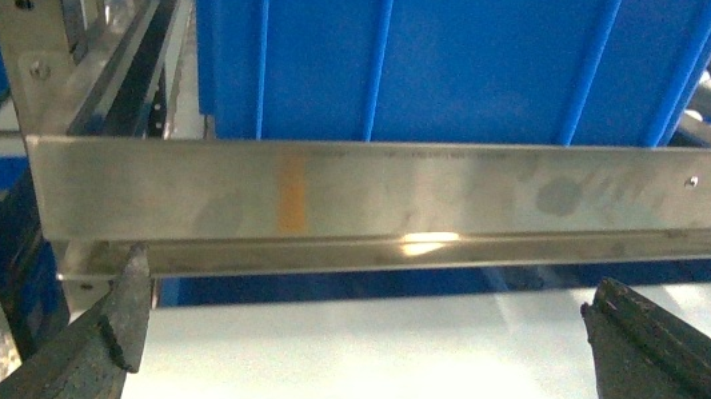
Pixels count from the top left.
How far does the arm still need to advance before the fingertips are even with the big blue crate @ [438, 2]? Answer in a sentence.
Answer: The forward distance from the fingertips along the tool axis to the big blue crate @ [438, 2] is 23 cm.
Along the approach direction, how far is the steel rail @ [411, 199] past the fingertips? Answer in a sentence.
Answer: Moving straight along its axis, the tool tip reaches the level of the steel rail @ [411, 199] after 22 cm.
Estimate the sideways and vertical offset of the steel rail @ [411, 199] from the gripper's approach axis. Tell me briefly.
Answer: Go 5 cm to the right and 11 cm down.
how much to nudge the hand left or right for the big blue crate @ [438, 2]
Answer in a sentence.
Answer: Taken left-right from the claw, the big blue crate @ [438, 2] is located 6 cm to the right.
